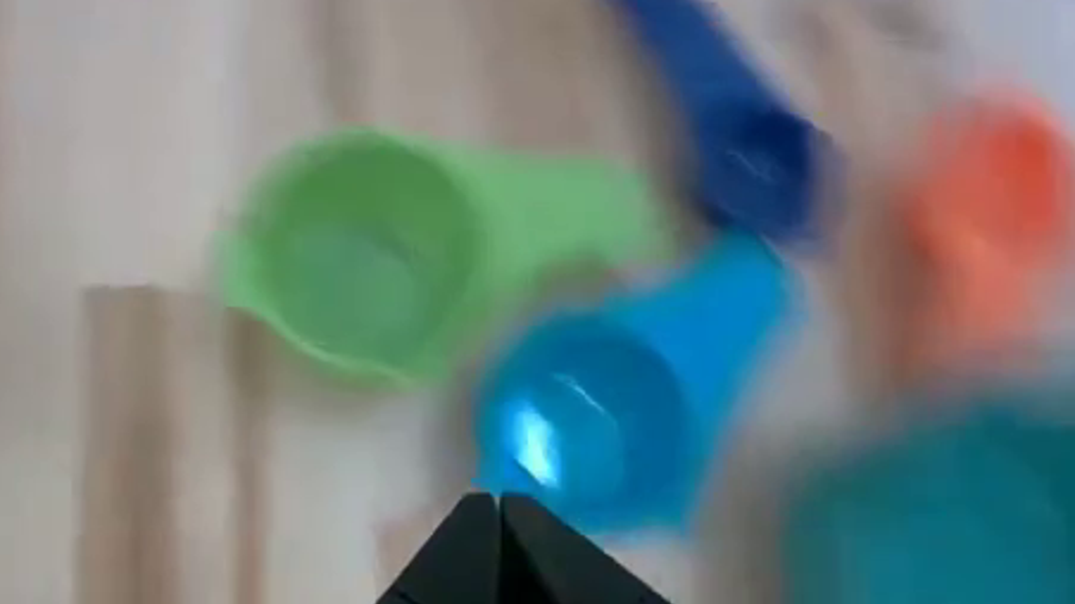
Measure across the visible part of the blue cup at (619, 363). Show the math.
True size ~ 6.5 cm
Edges: (541, 323), (725, 418)
Size in pixels = sqrt((725 - 541)**2 + (418 - 323)**2) = 207 px
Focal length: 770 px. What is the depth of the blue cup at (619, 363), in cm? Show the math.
Depth = focal length * true size / size in pixels = 770 * 6.5 / 207 = 24.2 cm
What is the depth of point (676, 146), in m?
0.299
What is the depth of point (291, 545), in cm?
23.4
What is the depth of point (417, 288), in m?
0.250
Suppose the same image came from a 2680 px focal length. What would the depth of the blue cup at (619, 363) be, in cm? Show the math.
Depth = focal length * true size / size in pixels = 2680 * 6.5 / 207 = 84.2 cm
